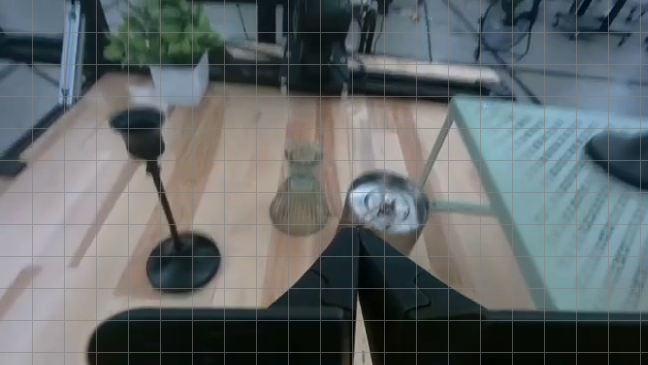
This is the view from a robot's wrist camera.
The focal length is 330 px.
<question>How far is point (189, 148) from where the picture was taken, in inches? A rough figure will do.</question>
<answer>Approximately 18 inches.</answer>
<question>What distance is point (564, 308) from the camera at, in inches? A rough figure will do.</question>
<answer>I'd say 6 inches.</answer>
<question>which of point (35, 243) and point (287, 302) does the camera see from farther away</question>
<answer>Point (35, 243) is the more distant one.</answer>
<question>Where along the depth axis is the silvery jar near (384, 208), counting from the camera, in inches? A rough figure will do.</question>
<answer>12 inches, roughly.</answer>
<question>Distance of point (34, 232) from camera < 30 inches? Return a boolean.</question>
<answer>true</answer>
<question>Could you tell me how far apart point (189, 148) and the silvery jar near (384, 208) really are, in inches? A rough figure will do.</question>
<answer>~12 inches</answer>
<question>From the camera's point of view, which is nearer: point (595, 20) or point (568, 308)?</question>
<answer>Point (568, 308), by the look of it.</answer>
